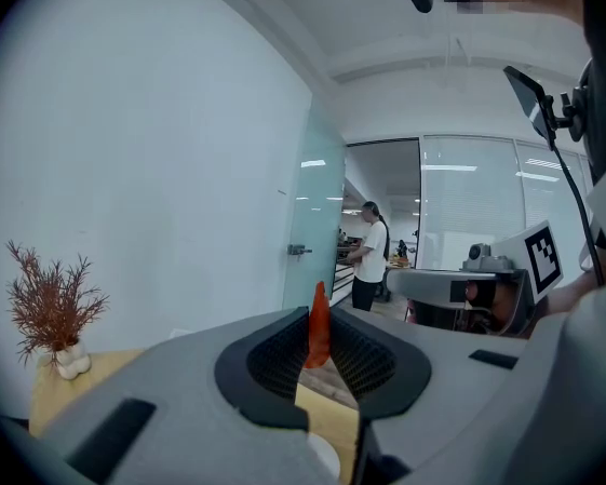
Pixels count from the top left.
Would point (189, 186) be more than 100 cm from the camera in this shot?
nope

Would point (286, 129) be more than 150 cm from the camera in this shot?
nope

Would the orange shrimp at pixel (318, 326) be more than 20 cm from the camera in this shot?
nope

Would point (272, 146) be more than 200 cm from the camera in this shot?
nope

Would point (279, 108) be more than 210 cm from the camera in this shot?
nope

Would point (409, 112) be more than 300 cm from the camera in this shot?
nope

